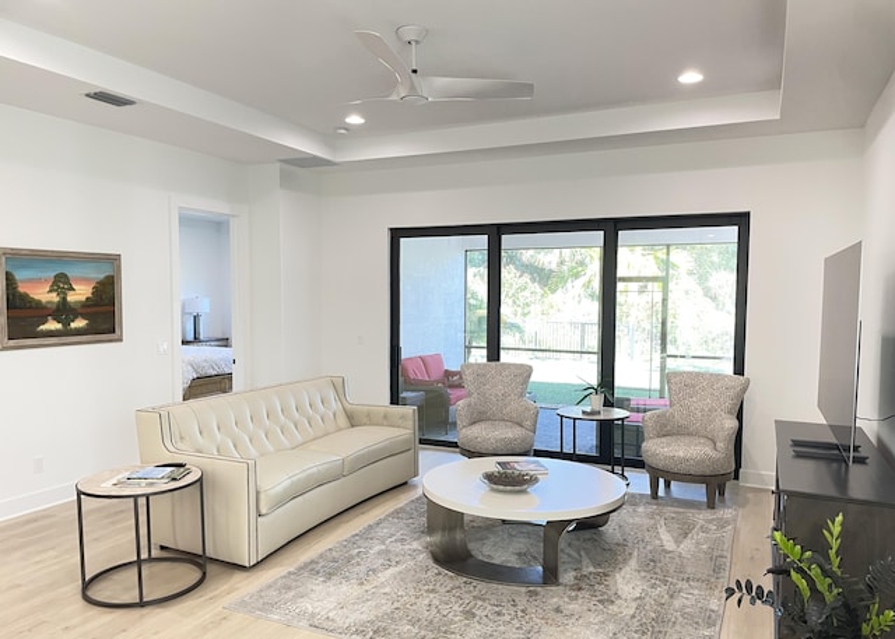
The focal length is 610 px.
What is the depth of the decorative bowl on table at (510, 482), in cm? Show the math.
Edge pixels: (481, 479), (538, 481)
Physical size ~ 33.8 cm
Size in pixels = sqrt((538 - 481)**2 + (481 - 479)**2) = 57 px
Depth = focal length * physical size / size in pixels = 610 * 33.8 / 57 = 361.7 cm
